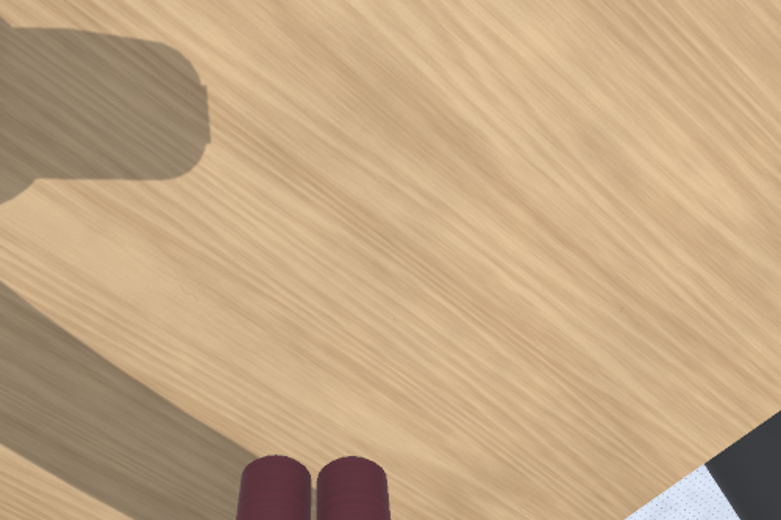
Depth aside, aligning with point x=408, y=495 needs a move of 1.5 in to the right and 6.7 in down.
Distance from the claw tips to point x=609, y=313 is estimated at 7.4 in.
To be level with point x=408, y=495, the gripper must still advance 5.0 in.
